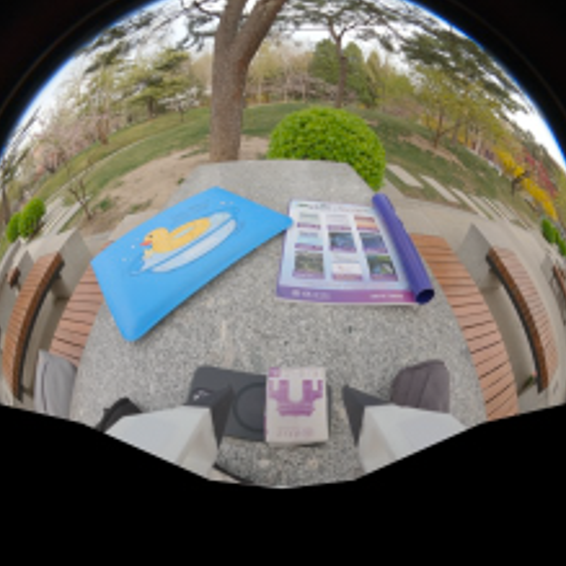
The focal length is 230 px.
Query: Estimate how far from the lens the open purple-edged booklet at column 350, row 254 is. Give it in centimeters. Leave out the unit.
Result: 36.4
Query: Between the yellow duck at column 177, row 236 and the flat dark pouch at column 249, row 407, which is at greater depth?
Result: yellow duck
Query: depth from camera for the bush at column 329, row 140
Give it in centimeters. Leave out the unit.
Result: 131.0
Query: So how far away from us is the point at column 316, row 288 in this picture? Give it in centimeters. Leave out the unit.
Result: 31.6
Query: Relative to the camera, is the point at column 314, row 120 farther off than the point at column 257, row 373? (Y/N)
Result: Y
